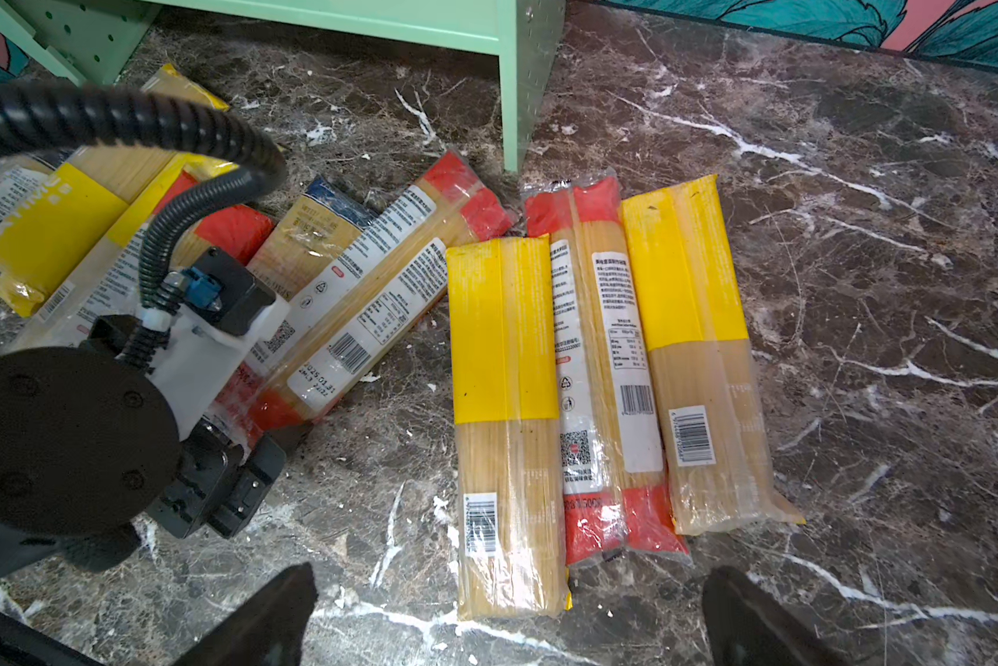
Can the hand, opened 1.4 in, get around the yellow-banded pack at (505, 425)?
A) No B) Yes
A) No

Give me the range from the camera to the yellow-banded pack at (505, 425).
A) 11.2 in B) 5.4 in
A) 11.2 in

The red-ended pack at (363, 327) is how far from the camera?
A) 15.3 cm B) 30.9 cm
B) 30.9 cm

